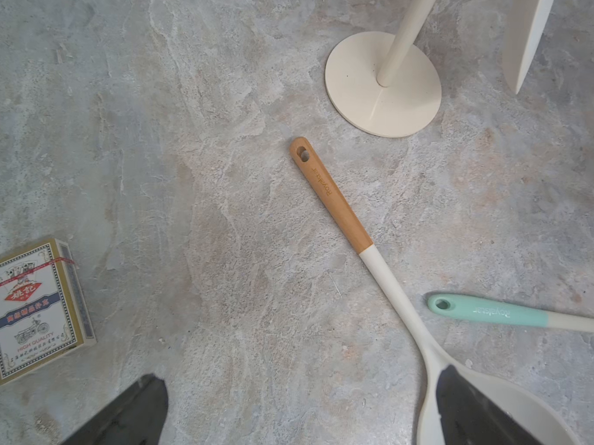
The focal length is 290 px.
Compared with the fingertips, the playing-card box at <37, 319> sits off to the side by 0.201 m to the left.
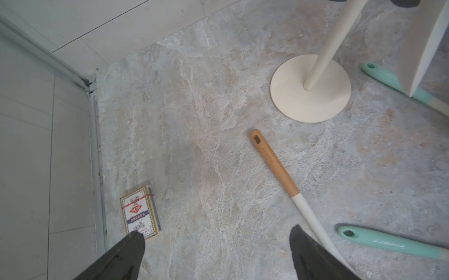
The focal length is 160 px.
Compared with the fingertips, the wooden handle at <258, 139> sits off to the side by 0.071 m to the right.
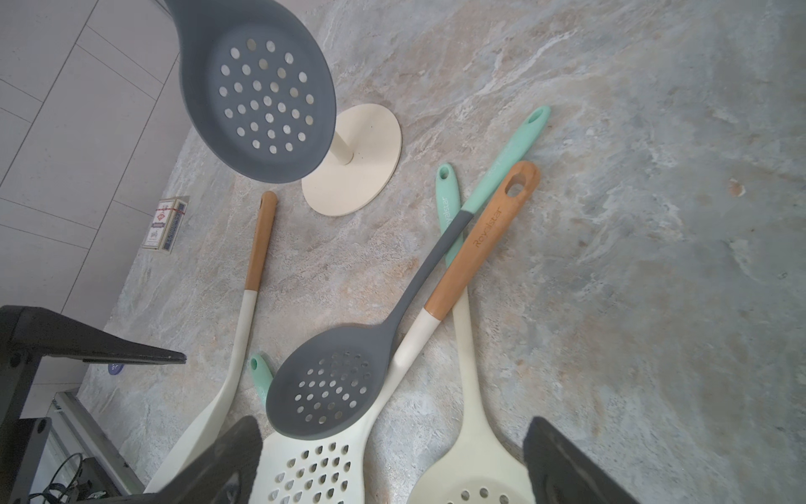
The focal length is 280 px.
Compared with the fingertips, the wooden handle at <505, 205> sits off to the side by 0.082 m to the right.
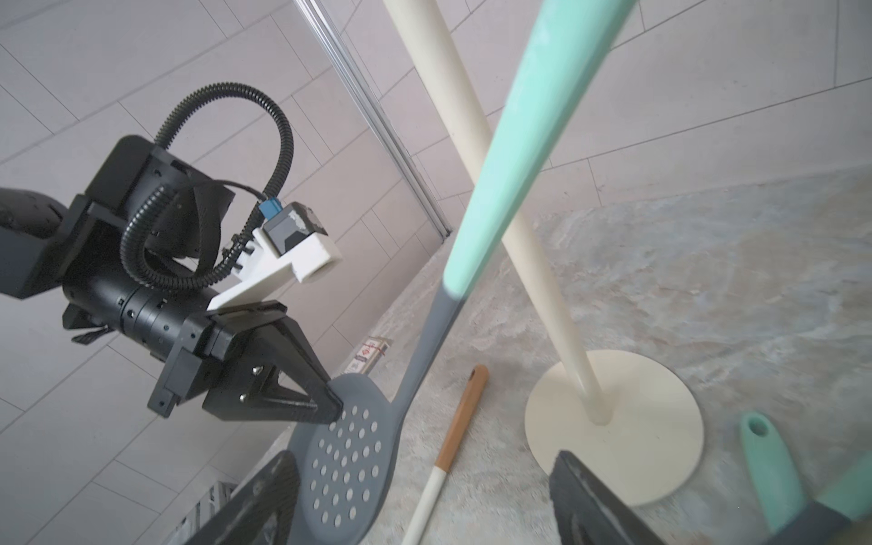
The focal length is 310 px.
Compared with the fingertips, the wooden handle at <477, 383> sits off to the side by 0.065 m to the right.
